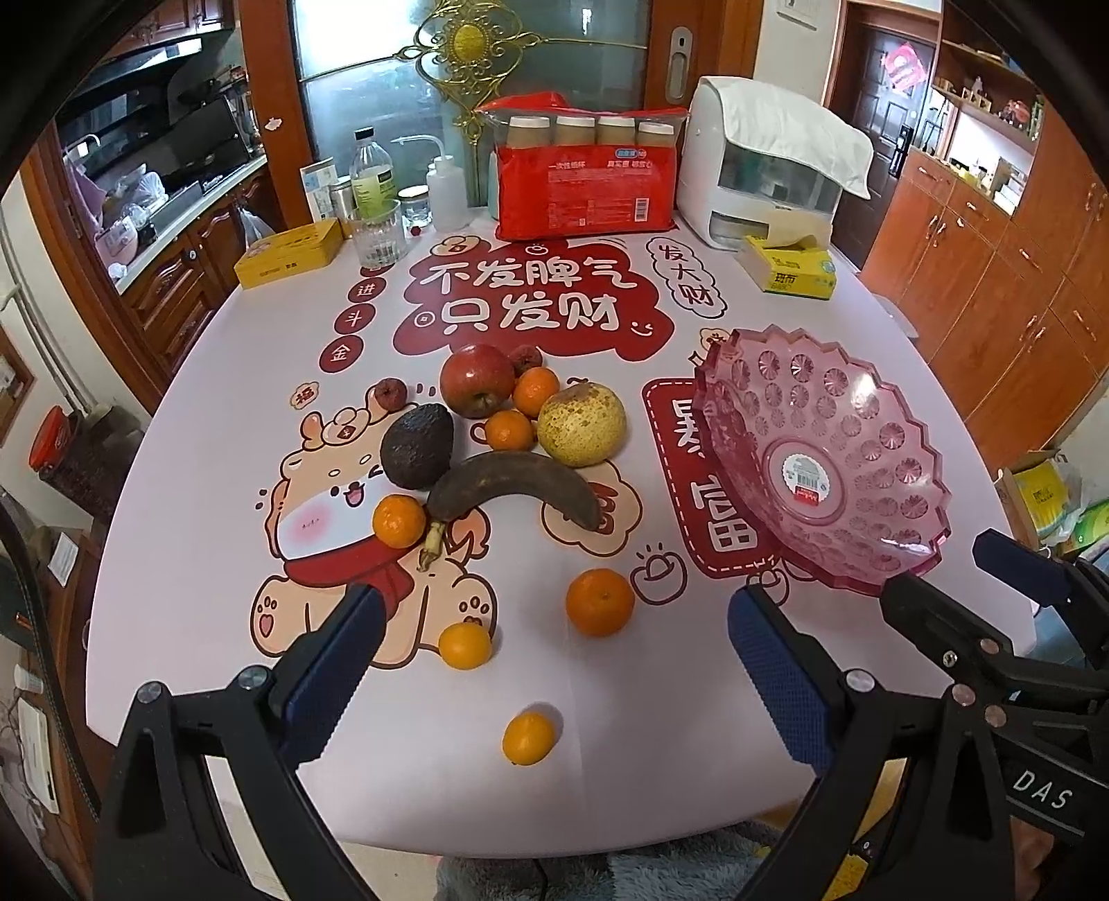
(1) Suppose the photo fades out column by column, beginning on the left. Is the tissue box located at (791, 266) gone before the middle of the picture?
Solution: no
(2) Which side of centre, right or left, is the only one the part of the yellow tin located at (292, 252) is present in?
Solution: left
